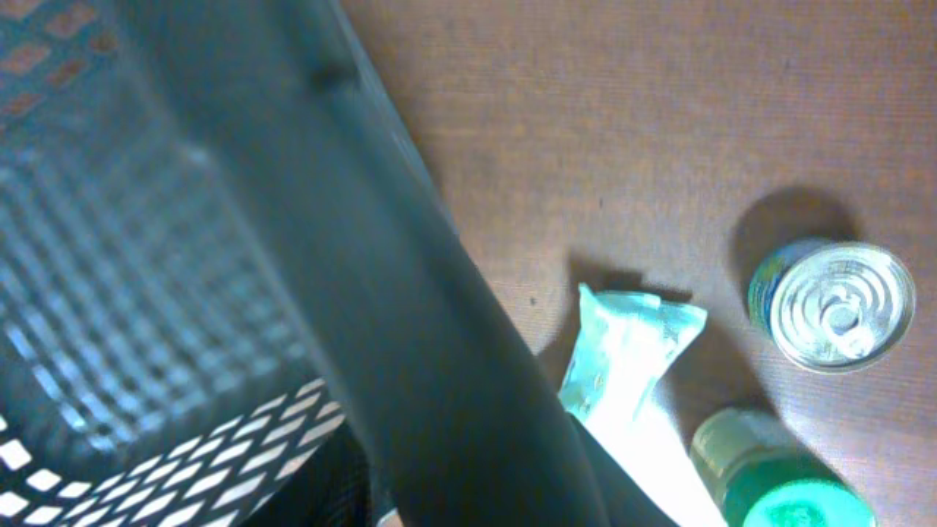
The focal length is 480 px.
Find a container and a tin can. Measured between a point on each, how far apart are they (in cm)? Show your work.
Container: at (772, 485), depth ≈ 24.5 cm
Tin can: at (830, 290), depth ≈ 26.9 cm
Difference across the image ≈ 11.1 cm
Depth difference = 26.9 − 24.5 = 2.4 cm
Straight-line distance = √(difference across the image² + depth difference²) = √(11.1² + 2.4²) = 11.4 cm
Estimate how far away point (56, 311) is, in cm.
35.8
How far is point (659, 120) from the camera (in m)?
0.293
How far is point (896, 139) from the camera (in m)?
0.279
